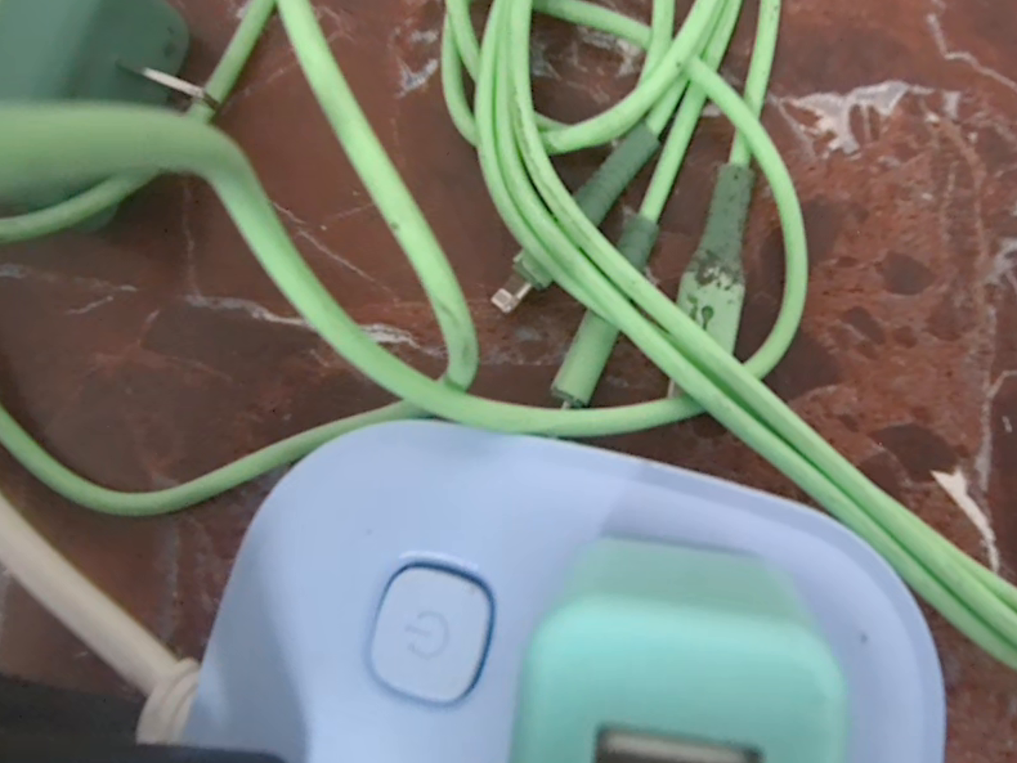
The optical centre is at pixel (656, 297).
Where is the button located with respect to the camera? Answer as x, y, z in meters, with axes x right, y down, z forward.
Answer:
(-0.026, 0.036, 0.114)
